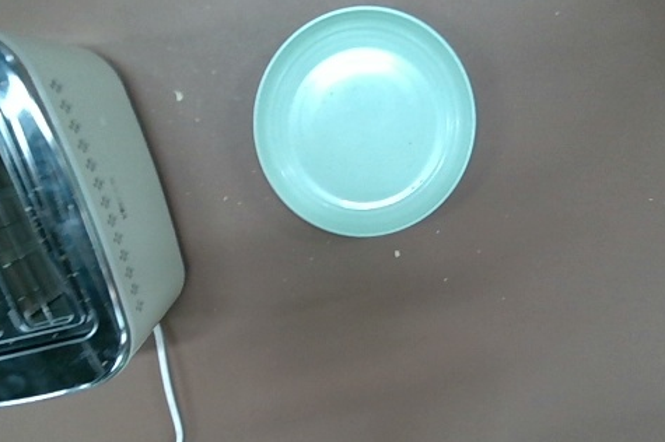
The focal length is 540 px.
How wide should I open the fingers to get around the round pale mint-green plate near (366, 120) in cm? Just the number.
19.9
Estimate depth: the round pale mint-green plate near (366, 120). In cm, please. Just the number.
50.0
